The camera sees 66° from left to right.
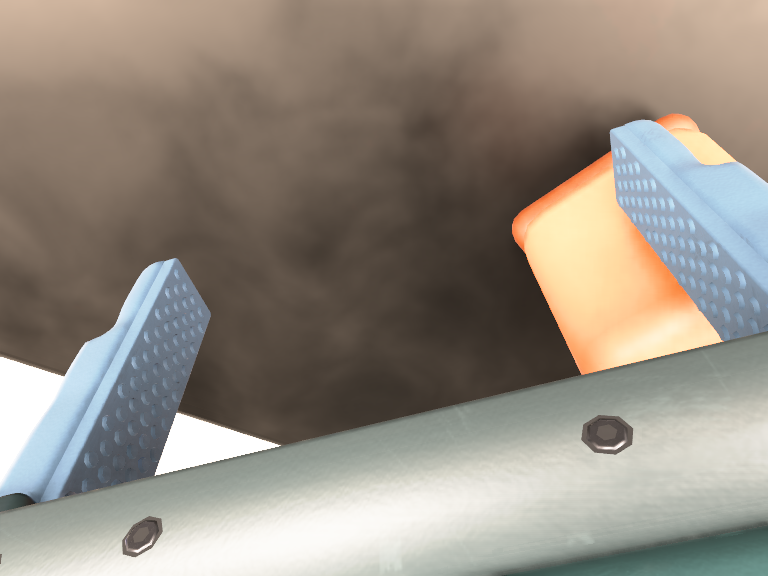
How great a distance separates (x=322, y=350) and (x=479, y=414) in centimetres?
18.6

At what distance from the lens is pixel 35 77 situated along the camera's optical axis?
182 mm

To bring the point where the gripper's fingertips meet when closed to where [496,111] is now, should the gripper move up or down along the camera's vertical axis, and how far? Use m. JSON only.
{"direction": "up", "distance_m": 0.042}

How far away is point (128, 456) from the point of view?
114 millimetres

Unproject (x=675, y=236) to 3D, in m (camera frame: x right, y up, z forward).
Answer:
(0.056, 0.010, 0.114)

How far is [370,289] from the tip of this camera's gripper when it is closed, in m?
0.080

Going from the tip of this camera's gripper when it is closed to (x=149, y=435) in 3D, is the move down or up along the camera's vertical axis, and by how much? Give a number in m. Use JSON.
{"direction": "down", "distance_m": 0.045}

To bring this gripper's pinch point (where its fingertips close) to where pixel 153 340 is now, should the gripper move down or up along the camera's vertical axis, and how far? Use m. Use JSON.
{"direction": "down", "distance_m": 0.027}

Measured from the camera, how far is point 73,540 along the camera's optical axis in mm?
68

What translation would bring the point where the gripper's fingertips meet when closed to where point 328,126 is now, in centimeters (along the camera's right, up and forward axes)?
(-2.0, 3.7, 4.1)

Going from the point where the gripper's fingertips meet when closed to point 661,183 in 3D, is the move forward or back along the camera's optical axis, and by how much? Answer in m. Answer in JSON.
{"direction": "back", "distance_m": 0.038}

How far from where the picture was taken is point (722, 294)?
9.7 centimetres

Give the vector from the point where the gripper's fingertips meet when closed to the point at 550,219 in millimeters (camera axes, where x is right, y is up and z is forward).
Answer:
(46, 5, 19)

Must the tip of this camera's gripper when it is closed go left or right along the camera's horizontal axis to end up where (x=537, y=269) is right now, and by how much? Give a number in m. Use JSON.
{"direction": "right", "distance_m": 0.042}

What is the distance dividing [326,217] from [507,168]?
0.065 metres

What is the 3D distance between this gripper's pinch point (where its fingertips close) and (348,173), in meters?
0.058

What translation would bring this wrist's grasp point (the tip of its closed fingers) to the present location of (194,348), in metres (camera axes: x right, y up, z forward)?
(-0.050, -0.030, -0.003)

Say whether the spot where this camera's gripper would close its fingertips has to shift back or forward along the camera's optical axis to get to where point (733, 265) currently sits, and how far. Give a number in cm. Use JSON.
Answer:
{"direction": "back", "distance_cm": 6.0}

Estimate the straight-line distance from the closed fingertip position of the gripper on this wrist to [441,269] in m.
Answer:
0.076

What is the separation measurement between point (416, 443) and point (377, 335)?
0.587 feet
